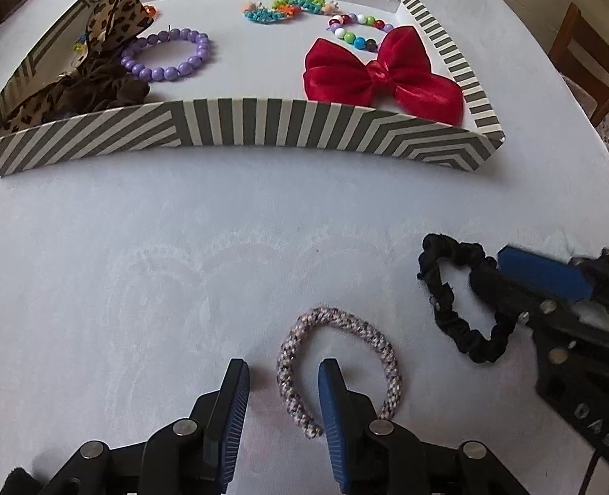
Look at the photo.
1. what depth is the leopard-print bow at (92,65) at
0.150 metres
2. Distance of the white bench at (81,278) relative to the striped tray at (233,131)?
0.104 metres
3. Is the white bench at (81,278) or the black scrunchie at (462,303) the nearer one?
the white bench
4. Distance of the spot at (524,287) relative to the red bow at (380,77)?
0.145 metres
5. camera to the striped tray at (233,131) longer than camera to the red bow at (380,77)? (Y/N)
N
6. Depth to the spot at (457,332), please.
0.133 metres
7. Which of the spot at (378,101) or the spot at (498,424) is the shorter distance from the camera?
the spot at (498,424)
